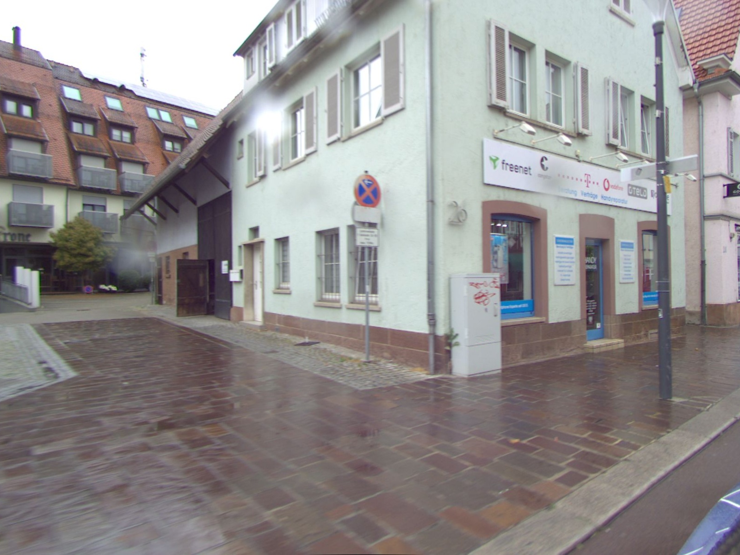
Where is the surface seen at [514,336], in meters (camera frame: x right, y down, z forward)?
(2.44, 0.95, 7.75)

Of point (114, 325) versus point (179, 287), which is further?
point (179, 287)

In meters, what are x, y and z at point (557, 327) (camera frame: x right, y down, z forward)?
(3.45, 0.88, 8.48)

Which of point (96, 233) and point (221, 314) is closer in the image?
point (221, 314)

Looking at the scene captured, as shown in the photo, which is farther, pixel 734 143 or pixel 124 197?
pixel 124 197

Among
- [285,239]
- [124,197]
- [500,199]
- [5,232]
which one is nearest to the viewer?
[500,199]

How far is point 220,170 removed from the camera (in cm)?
1514

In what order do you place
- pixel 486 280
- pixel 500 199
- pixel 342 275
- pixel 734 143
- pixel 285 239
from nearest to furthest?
pixel 486 280 → pixel 500 199 → pixel 342 275 → pixel 285 239 → pixel 734 143

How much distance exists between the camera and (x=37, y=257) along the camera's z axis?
31.3 metres

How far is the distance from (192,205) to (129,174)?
16671 millimetres

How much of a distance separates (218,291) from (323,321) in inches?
281

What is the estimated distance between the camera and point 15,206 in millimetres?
25527

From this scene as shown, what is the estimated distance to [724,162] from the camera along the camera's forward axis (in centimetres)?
1420

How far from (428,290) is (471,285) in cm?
71

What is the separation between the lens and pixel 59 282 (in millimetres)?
29329

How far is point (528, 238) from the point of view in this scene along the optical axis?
8.57m

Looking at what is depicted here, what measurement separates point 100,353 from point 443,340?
21.7 ft

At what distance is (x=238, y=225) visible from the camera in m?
13.8

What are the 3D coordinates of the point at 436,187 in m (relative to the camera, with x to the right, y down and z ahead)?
(1.00, -1.30, 6.93)

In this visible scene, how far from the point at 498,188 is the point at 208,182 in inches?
464

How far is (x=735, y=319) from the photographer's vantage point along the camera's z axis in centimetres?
1452

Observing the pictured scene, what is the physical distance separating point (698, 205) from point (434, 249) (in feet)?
41.0

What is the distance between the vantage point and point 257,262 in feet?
43.5
